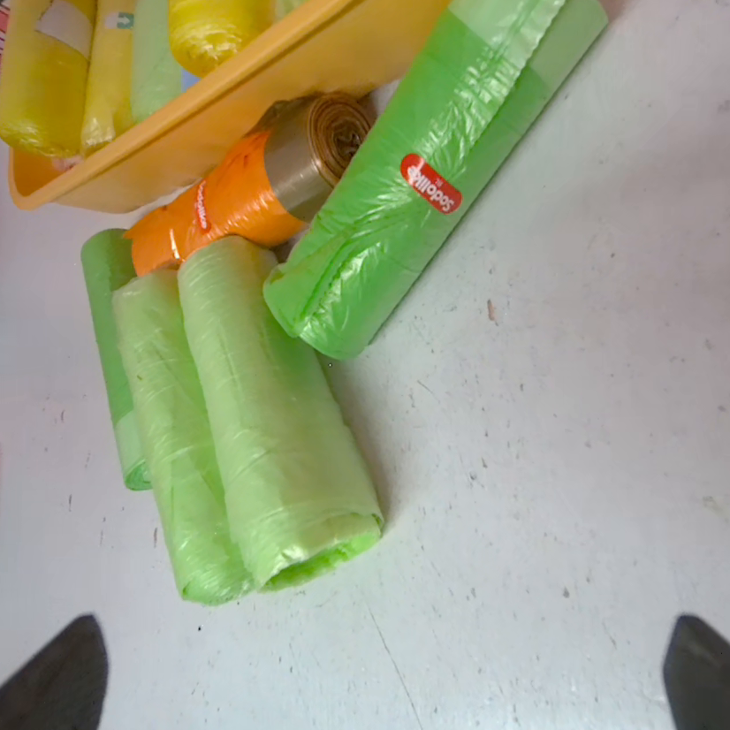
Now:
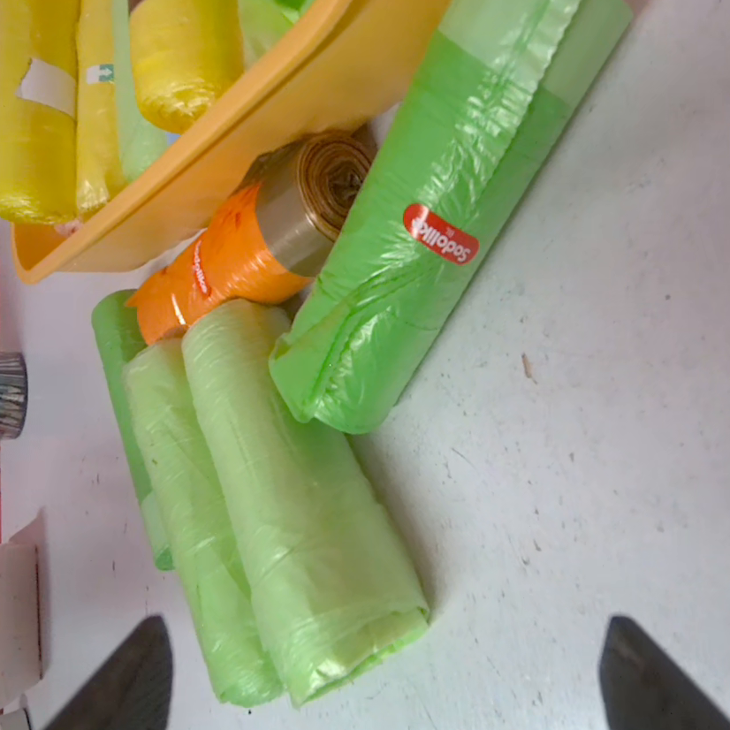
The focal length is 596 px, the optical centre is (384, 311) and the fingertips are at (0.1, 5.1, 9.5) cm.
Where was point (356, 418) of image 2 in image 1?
[337, 343]
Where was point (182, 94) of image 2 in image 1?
[213, 37]
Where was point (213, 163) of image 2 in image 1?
[229, 107]
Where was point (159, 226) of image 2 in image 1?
[158, 171]
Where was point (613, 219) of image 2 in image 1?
[575, 189]
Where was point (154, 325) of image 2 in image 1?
[147, 258]
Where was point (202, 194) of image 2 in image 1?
[210, 140]
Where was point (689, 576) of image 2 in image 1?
[607, 484]
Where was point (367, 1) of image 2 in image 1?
out of view
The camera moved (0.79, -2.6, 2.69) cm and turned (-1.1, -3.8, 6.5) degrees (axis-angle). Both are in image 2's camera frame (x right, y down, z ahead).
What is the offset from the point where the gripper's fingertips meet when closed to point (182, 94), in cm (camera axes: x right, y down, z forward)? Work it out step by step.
Same point in image 1: (213, 37)
Lens distortion: small, but non-square pixels can throw off triangulation
Depth by eye: about 20.6 cm
Right of the camera: about -7.0 cm
Down from the camera: about -7.0 cm
From the fingertips = (right, down, depth) - fingertips = (-7.0, -7.0, 20.6) - (0.1, 5.1, 9.5) = (-7.1, -12.1, 11.1) cm
Between the fingers? no
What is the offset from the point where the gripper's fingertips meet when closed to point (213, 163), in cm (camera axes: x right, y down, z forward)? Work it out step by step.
Same point in image 1: (229, 107)
Lens distortion: small, but non-square pixels can throw off triangulation
Depth by eye: about 23.1 cm
Right of the camera: about -6.6 cm
Down from the camera: about -5.3 cm
From the fingertips = (right, down, depth) - fingertips = (-6.6, -5.3, 23.1) - (0.1, 5.1, 9.5) = (-6.7, -10.4, 13.6) cm
Between the fingers? no
